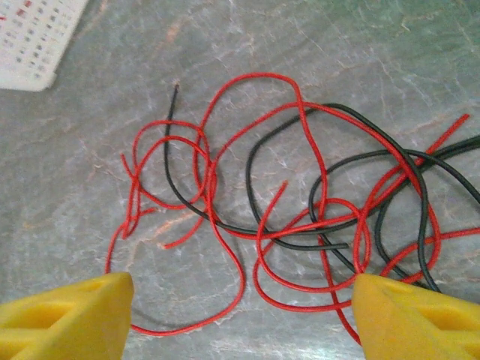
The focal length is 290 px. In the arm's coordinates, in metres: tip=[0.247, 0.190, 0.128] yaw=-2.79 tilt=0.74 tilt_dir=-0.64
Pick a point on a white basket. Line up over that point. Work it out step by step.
White basket: at (37, 28)
Going straight down, the gripper lands at: (318, 253)
Offset right in the image ≈ -0.257 m
Offset up in the image ≈ 0.210 m
Image right, in the arm's axes = (cos(yaw), sin(yaw)) = (cos(-2.79), sin(-2.79)) = (-0.939, -0.344)
Image up, in the arm's axes = (-sin(yaw), cos(yaw)) = (0.344, -0.939)
Move = offset right × image right + offset up × image up = -0.257 × (-0.939, -0.344) + 0.210 × (0.344, -0.939) = (0.314, -0.109) m
New position = tip + move = (0.247, 0.190) + (0.314, -0.109) = (0.561, 0.081) m
Length of the move = √(0.314² + (-0.109)²) = 0.332 m
Lined up already (within 0.02 m)? 0.332 ≥ 0.02, so no
